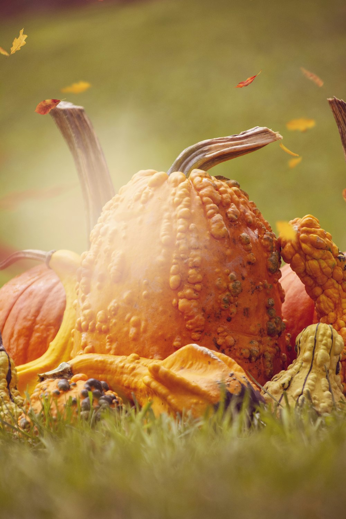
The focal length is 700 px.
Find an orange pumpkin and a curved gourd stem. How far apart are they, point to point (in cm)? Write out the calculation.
Orange pumpkin: at (296, 307), depth ≈ 83.3 cm
Curved gourd stem: at (85, 158), depth ≈ 89.0 cm
Gap across the image ≈ 31.7 cm
Depth gap = 89.0 - 83.3 = 5.7 cm
Straight-line distance = sqrt(gap across the image^2 + depth gap^2) = sqrt(31.7^2 + 5.7^2) = 32.2 cm
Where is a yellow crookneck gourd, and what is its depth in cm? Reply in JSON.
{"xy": [169, 380], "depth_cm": 60.1}
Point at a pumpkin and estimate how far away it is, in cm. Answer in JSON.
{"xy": [183, 271], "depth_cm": 69.2}
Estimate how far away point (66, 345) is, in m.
0.804
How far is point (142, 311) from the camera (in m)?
0.691
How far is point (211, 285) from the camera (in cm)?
69.3
